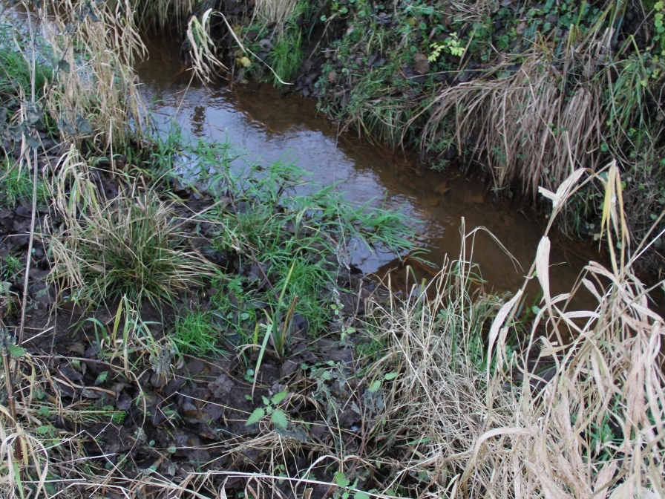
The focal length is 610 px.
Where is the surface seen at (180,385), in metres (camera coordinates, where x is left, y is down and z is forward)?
(0.62, 0.56, 2.44)

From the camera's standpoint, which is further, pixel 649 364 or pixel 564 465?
pixel 564 465

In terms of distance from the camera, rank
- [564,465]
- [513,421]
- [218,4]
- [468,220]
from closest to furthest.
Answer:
[564,465], [513,421], [468,220], [218,4]

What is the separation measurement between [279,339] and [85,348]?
0.81m

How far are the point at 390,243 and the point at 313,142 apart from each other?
1296 millimetres

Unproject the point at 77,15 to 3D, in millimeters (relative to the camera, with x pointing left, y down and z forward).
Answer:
(1057, -968, 2455)

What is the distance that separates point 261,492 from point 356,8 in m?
3.86

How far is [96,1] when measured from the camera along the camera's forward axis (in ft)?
9.44

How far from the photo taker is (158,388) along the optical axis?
2.41 metres

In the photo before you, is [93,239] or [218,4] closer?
[93,239]

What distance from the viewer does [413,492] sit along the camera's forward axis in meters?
2.21

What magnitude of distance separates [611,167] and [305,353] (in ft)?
5.42

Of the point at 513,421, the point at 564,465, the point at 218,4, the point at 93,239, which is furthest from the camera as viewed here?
the point at 218,4

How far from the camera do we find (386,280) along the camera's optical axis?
3.44m

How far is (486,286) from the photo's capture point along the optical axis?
3.47 m

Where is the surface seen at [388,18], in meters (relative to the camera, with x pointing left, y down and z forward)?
(-0.42, -1.76, 4.66)

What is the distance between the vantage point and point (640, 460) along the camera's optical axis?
1.32 m

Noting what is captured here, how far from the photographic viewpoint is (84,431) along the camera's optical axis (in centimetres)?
217

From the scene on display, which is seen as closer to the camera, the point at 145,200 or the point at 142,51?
the point at 145,200

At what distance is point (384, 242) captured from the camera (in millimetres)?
3622

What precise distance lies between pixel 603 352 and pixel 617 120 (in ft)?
7.28

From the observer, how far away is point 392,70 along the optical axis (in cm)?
451

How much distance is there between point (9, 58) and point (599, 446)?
433 cm
